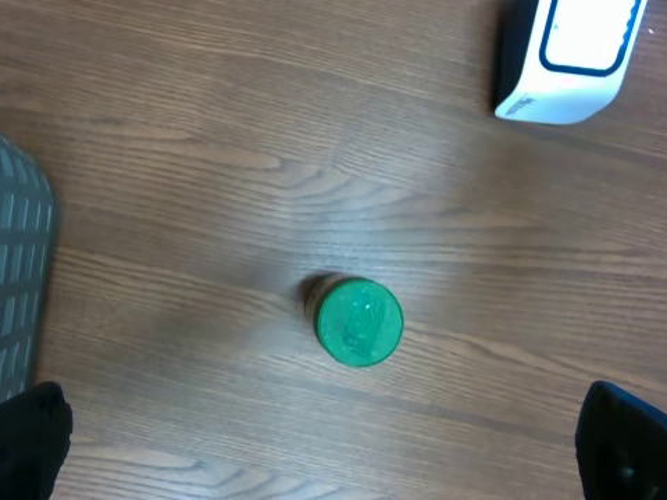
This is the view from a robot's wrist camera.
Work out how far the point at [602, 288] is from the camera's viewpoint.
Answer:
0.462 metres.
How far into the scene is the point at [29, 139], counting from the camera?
Answer:
0.379 metres.
Find the depth of the point at [582, 195].
Answer:
0.460 metres.
In the actual world, the point at [275, 204] is how far from the point at [342, 282]?
Answer:
0.114 metres.
How far is the point at [318, 395] from the point at [85, 209]?
Answer:
0.271 metres.
